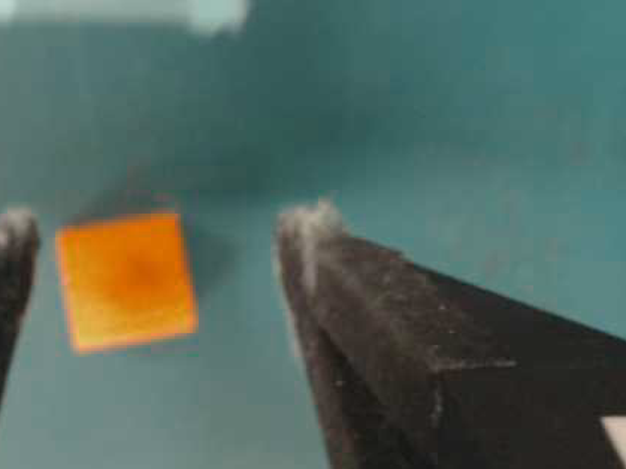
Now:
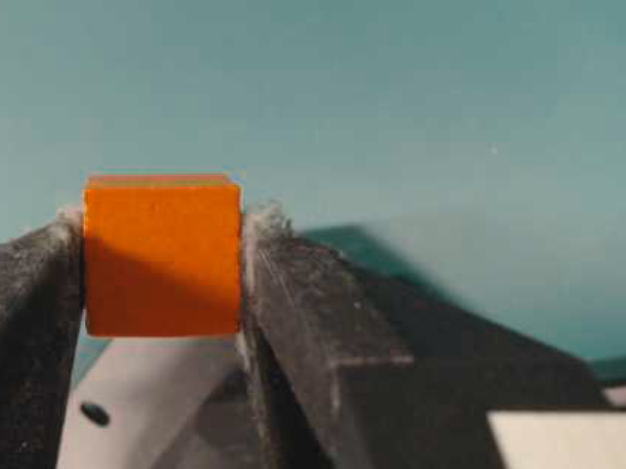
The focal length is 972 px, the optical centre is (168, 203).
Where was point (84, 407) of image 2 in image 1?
out of view
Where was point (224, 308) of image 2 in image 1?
moved
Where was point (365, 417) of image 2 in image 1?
on the gripper
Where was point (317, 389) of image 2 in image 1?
on the gripper
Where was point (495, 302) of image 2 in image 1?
out of view
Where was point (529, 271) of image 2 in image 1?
out of view
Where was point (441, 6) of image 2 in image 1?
out of view
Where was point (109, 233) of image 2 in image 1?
moved
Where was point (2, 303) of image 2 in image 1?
on the gripper
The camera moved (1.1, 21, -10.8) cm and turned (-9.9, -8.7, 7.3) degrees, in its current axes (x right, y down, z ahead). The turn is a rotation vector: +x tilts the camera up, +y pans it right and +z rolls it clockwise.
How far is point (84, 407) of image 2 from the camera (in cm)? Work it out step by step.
Match in image 1: out of view, so can't triangulate
Estimated depth ~ 35.4 cm
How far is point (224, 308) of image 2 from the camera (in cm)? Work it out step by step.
Match in image 1: it moved, so can't triangulate
Estimated depth ~ 14.2 cm
